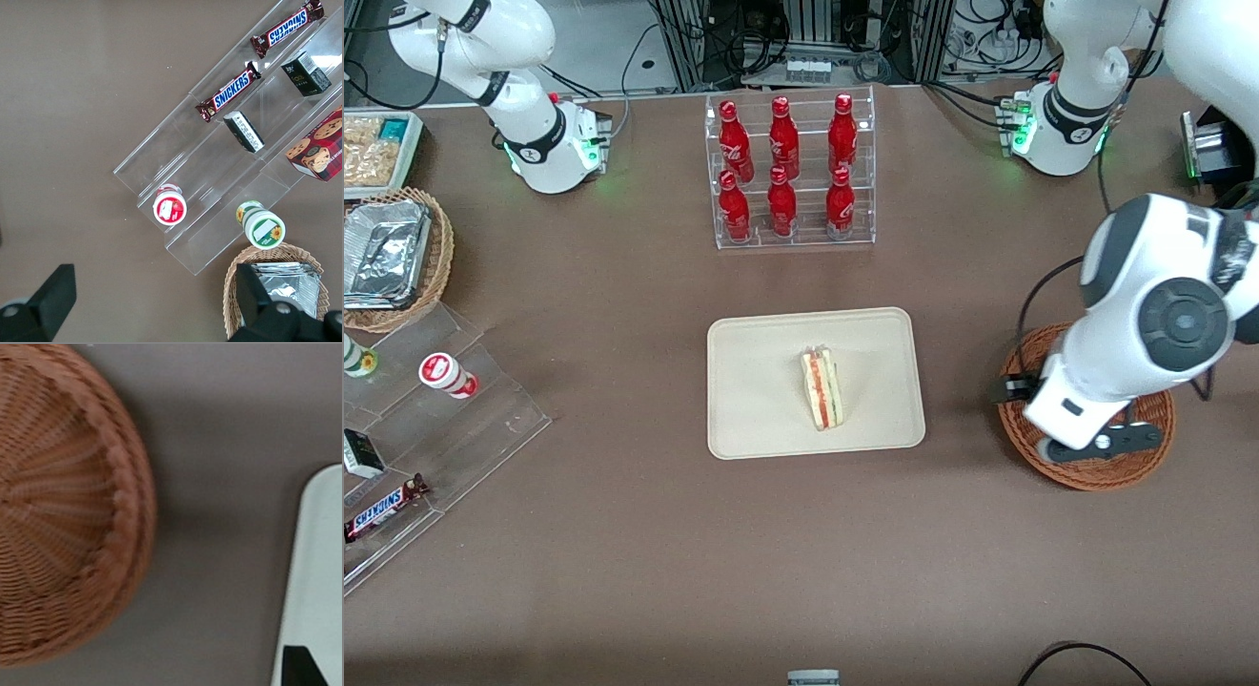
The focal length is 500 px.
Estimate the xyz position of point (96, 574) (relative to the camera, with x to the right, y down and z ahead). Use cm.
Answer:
(-6.3, 5.0, 42.8)

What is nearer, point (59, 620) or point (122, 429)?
point (122, 429)

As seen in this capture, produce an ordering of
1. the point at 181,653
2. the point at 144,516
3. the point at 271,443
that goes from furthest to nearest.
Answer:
the point at 181,653 → the point at 271,443 → the point at 144,516

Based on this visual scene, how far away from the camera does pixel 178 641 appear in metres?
0.479

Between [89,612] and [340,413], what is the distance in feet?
0.860

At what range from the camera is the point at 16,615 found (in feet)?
1.480

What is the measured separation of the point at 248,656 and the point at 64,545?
205mm

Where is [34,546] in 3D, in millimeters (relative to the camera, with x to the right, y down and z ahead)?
(-118, 27, 434)

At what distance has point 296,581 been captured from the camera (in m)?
0.447

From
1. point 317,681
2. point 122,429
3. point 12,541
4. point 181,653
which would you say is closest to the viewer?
point 317,681

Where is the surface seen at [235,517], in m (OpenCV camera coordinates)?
(0.056, 0.002, 0.431)

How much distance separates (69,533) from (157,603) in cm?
10.7

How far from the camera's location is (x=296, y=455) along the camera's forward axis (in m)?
0.410

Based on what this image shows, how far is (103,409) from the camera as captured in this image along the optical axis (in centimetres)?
34.3

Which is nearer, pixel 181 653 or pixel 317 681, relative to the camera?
pixel 317 681

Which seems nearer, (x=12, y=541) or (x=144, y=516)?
(x=144, y=516)

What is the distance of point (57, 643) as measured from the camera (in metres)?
0.415

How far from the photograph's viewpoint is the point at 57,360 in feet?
1.096

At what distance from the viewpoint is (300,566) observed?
0.442 metres

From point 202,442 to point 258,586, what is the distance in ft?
0.470

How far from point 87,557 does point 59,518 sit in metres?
0.041

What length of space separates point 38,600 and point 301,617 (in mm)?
241

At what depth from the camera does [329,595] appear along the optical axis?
45.2 cm
